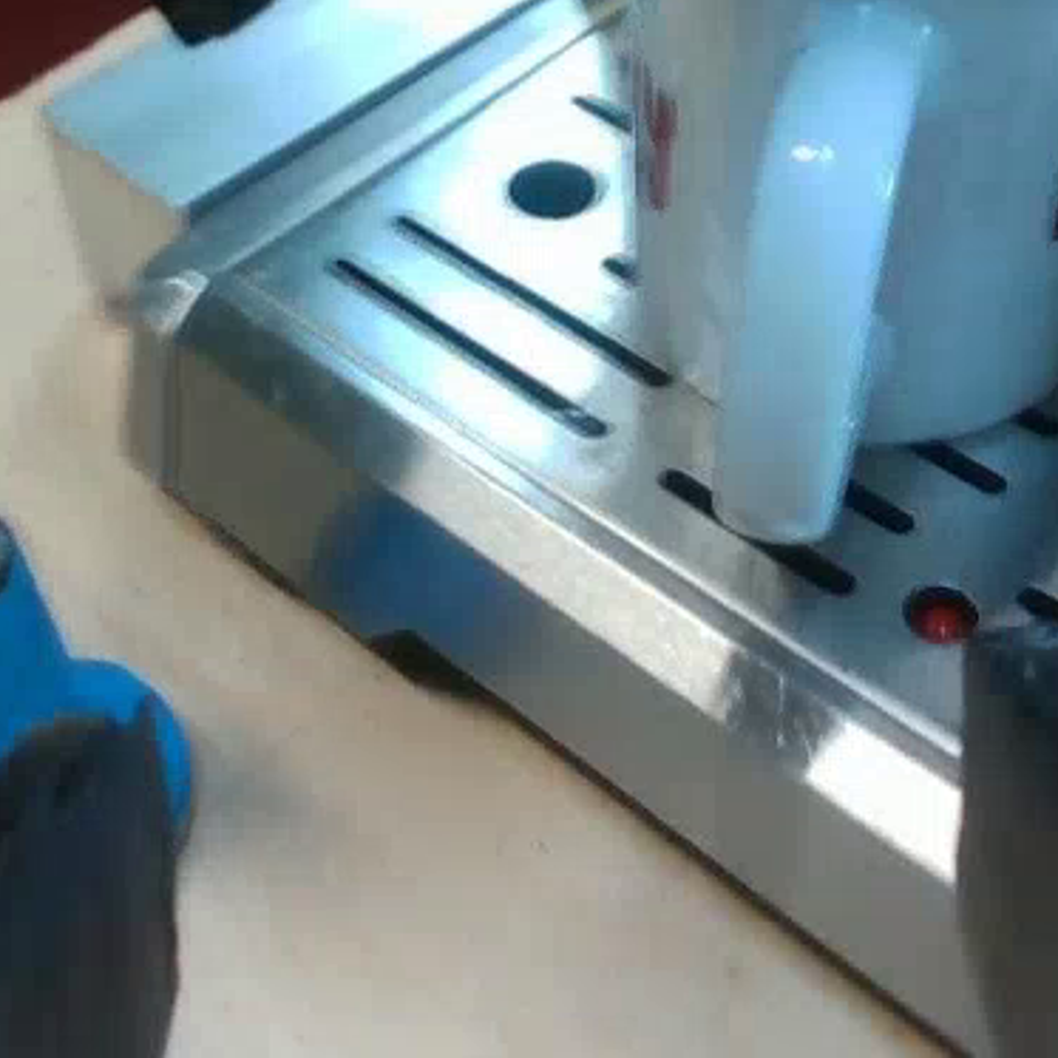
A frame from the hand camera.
camera depth of the white handle located at (843, 109):
7.9in
length of the white handle located at (843, 109):
2.7in
object width the white handle located at (843, 109):
0.6in
